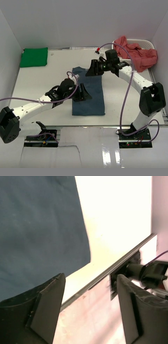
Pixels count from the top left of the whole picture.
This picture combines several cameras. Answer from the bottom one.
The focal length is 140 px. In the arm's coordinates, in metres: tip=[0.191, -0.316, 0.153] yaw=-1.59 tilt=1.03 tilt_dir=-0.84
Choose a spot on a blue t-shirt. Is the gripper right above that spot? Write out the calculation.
Blue t-shirt: pixel (31, 228)
Where the gripper would land: (35, 259)
Gap right in the image ≈ -0.001 m
Gap up in the image ≈ 0.048 m
Image right, in the arm's axes = (cos(yaw), sin(yaw)) = (cos(-1.59), sin(-1.59)) = (-0.019, -1.000)
Image up, in the arm's axes = (-sin(yaw), cos(yaw)) = (1.000, -0.019)
Move = gap right × image right + gap up × image up = -0.001 × (-0.019, -1.000) + 0.048 × (1.000, -0.019) = (0.048, 0.000) m
New position = tip + move = (0.191, -0.316) + (0.048, 0.000) = (0.239, -0.316) m
Length of the move = √(0.048² + 0.000²) = 0.048 m
Lined up (within 0.02 m)? 0.048 ≥ 0.02, so no
